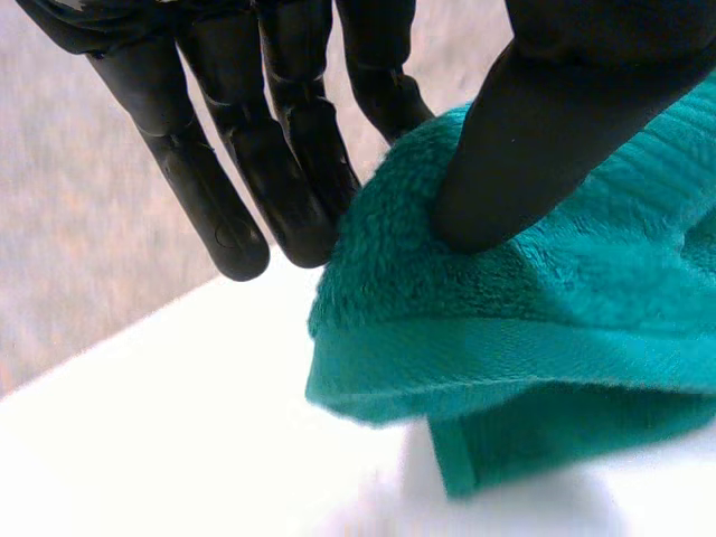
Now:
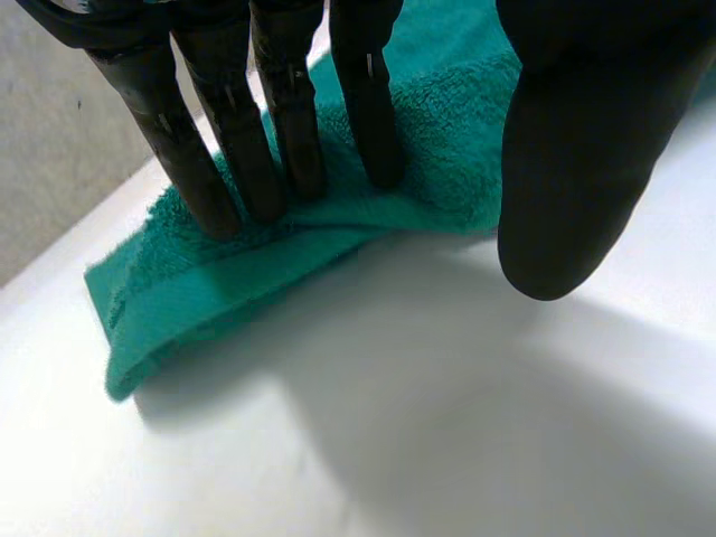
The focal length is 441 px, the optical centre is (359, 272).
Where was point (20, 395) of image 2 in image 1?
[46, 520]
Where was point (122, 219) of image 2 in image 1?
[163, 352]
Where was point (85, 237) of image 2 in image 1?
[128, 354]
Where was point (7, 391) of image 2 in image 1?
[35, 508]
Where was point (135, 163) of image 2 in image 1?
[186, 289]
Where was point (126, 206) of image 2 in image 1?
[170, 336]
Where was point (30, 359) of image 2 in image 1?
[61, 481]
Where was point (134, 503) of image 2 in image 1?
out of view
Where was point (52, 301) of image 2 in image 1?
[88, 418]
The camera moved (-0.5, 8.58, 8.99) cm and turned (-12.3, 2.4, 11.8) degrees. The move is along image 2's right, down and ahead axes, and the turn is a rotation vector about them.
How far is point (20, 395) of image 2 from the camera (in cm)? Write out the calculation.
In image 1: (46, 520)
Lens distortion: small
Corrected for the turn = (46, 520) rotated by (12.3, -2.4, -11.8) degrees = (96, 466)
Disparity in x = 96 − 20 = 76 px
Pixels from centre = 96 − 359 = -263 px
Depth = (focal length × move right − pixels from centre × move ahead) ÷ disparity = (441 × (-0.5) − (-263) × 8.99) ÷ 76 = (-220.5 − (-2364.37)) ÷ 76 = 2143.87 ÷ 76 = 28.2 cm
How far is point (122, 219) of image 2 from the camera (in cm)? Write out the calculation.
In image 1: (163, 352)
Lens distortion: small
Corrected for the turn = (163, 352) rotated by (12.3, -2.4, -11.8) degrees = (157, 298)
Disparity in y = 298 − 219 = 79 px
Pixels from centre = 298 − 272 = 26 px
Depth = (focal length × move down − pixels from centre × move ahead) ÷ disparity = (441 × 8.58 − 26 × 8.99) ÷ 79 = (3783.78 − 233.74) ÷ 79 = 3550.04 ÷ 79 = 44.9 cm
